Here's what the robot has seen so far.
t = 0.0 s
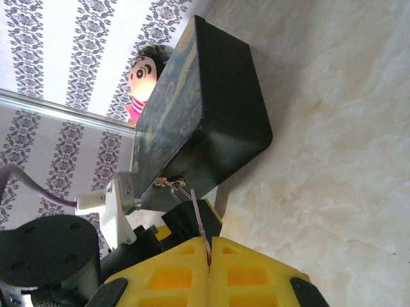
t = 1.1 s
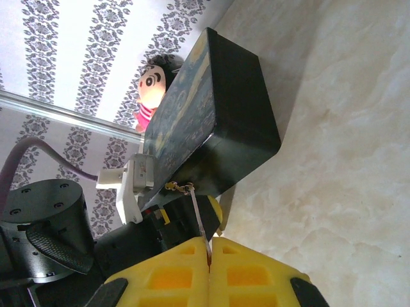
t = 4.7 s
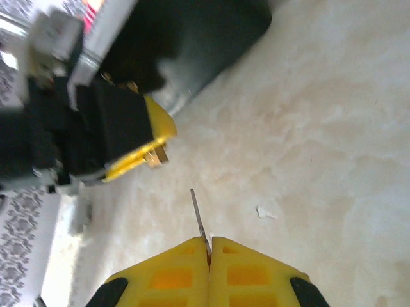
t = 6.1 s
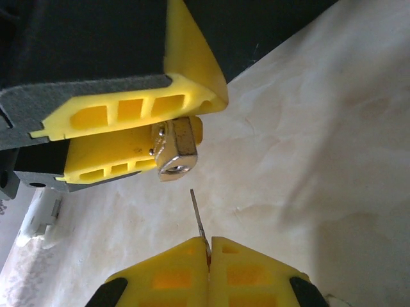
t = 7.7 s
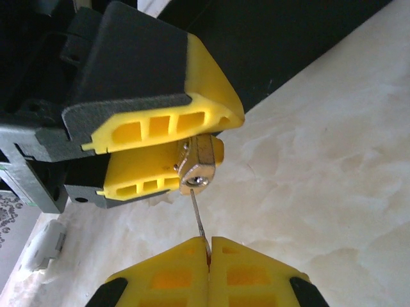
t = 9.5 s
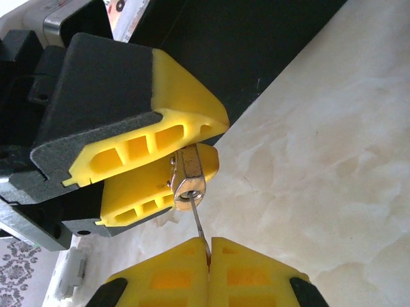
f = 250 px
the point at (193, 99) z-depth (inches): 3.6
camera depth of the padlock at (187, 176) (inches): 3.6
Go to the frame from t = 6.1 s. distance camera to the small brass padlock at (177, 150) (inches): 3.3
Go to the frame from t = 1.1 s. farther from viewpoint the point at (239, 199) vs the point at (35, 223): point at (239, 199)
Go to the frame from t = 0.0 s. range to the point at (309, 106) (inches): 9.1
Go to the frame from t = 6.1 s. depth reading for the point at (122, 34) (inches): 2.5
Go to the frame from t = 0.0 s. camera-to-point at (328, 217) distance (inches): 7.5
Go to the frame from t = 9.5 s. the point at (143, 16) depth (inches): 4.5
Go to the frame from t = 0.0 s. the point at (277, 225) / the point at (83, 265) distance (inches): 6.4
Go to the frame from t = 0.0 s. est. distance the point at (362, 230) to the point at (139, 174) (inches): 10.9
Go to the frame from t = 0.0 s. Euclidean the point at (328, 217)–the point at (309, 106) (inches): 3.9
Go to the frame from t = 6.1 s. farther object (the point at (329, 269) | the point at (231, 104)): point at (231, 104)
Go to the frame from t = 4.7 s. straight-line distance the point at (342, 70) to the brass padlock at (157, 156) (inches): 5.4
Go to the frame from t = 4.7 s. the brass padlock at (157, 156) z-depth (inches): 7.7
